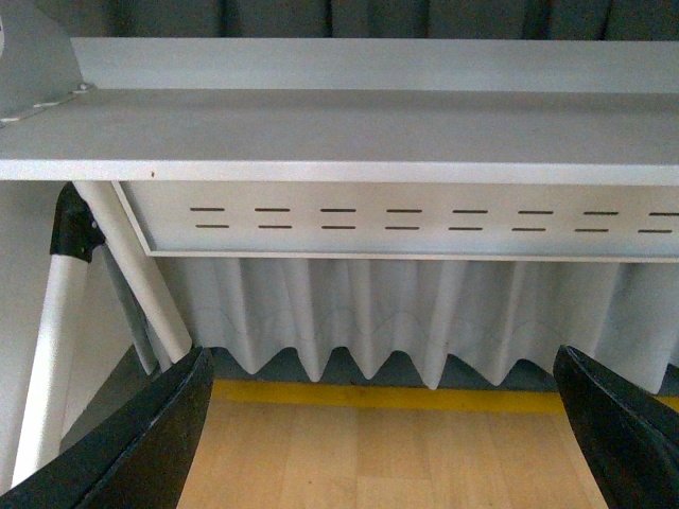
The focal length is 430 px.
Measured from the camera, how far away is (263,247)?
575 millimetres

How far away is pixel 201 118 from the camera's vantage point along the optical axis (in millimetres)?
452

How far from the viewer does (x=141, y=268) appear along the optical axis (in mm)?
575

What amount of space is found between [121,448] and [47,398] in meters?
0.472

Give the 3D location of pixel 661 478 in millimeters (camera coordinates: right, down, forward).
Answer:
(53, 36, 70)

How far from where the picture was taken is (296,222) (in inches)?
21.72

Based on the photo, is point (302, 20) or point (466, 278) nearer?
point (302, 20)

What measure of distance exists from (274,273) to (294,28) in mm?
376

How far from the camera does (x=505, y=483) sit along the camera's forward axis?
0.663 meters

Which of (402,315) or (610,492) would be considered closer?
(610,492)

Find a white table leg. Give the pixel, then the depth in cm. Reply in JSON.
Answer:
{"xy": [139, 270], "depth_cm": 57.3}

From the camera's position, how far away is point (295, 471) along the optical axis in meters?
0.682

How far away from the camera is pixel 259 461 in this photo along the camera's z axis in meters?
0.696

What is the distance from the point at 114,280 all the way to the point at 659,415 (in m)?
0.674

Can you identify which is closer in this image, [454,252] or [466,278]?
[454,252]

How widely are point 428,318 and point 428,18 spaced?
1.467 ft

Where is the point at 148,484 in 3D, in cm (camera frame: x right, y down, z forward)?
(-3.4, 3.9, 7.4)

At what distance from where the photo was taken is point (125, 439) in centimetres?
6.9
